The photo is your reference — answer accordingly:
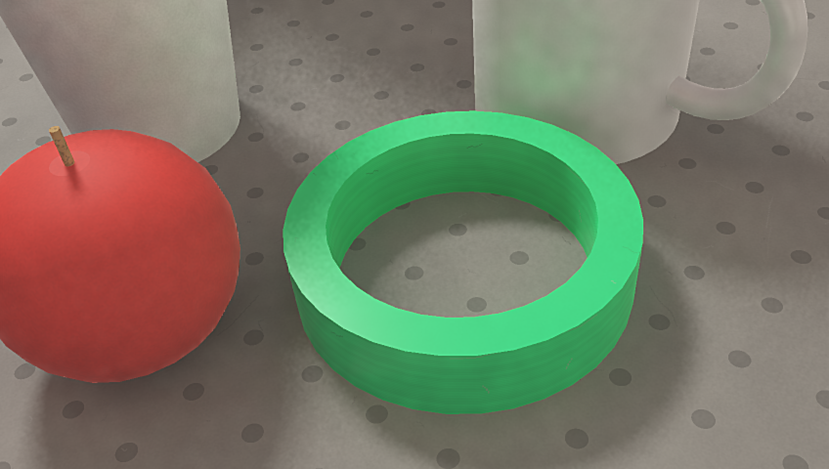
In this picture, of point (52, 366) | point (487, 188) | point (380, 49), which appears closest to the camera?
point (52, 366)

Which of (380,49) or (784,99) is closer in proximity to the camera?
(784,99)

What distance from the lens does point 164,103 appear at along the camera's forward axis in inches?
10.95

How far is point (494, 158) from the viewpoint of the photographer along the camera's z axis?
0.269 meters

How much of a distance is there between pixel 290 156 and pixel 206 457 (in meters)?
0.122

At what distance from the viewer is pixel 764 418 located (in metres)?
0.210

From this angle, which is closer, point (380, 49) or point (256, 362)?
point (256, 362)

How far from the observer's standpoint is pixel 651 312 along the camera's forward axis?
0.237m

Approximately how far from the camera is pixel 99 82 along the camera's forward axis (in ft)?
0.874

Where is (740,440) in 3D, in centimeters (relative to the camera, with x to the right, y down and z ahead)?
(8.0, 5.0, 20.6)

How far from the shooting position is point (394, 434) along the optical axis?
0.702 feet

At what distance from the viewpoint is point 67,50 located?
0.844ft

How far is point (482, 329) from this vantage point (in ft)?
0.675

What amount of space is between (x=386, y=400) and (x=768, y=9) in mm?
151

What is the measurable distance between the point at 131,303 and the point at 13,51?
0.228m

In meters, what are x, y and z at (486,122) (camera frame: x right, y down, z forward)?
(0.023, -0.035, 0.267)

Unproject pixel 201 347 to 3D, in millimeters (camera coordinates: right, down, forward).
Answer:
(-60, 32, 240)

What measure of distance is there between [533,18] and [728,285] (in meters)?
0.097

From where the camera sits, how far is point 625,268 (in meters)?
0.217

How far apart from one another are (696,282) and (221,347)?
13.8cm

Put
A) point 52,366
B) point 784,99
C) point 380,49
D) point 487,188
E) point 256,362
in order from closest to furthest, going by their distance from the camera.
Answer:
1. point 52,366
2. point 256,362
3. point 487,188
4. point 784,99
5. point 380,49

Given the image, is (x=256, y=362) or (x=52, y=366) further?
(x=256, y=362)

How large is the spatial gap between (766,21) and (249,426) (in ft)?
0.865
